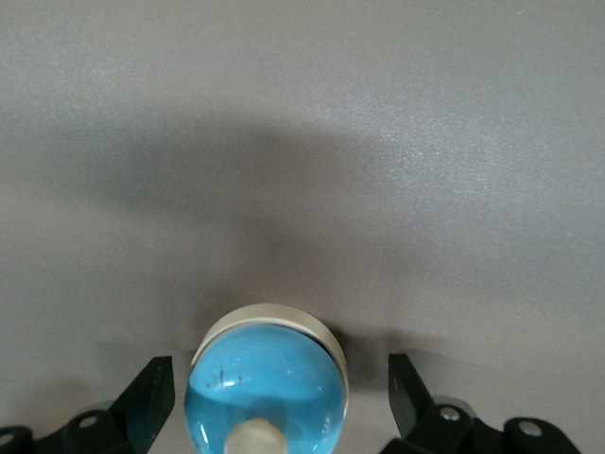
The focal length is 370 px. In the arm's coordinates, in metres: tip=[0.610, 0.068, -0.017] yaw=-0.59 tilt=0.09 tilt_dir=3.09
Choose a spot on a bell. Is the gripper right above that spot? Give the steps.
Bell: at (267, 374)
Where the gripper would land: (280, 361)
Offset right in the image: about 0.001 m
Offset up in the image: about 0.018 m (measured in the arm's xy plane; from this camera angle, the point appears below the landing spot)
Image right, in the arm's axes = (cos(yaw), sin(yaw)) = (cos(-0.59), sin(-0.59)) = (0.831, -0.556)
Image up, in the arm's axes = (-sin(yaw), cos(yaw)) = (0.556, 0.831)
Move = offset right * image right + offset up * image up = 0.001 * (0.831, -0.556) + 0.018 * (0.556, 0.831) = (0.011, 0.014) m
New position = tip + move = (0.610, 0.068) + (0.011, 0.014) = (0.621, 0.082) m
Distance to move = sqrt(0.011^2 + 0.014^2) = 0.018 m
Lined up (within 0.02 m)? 0.018 < 0.02, so yes
